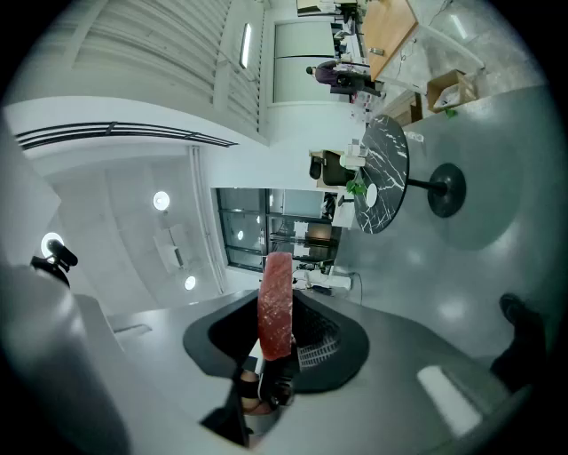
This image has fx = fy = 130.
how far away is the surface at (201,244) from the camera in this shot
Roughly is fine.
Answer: About 488 centimeters from the camera.
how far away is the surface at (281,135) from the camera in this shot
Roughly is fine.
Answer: About 323 centimeters from the camera.
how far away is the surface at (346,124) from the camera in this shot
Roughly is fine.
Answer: About 276 centimeters from the camera.
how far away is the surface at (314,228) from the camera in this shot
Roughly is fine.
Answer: About 442 centimeters from the camera.
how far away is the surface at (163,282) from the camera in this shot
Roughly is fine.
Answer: About 348 centimeters from the camera.
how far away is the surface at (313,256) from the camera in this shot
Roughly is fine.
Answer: About 487 centimeters from the camera.
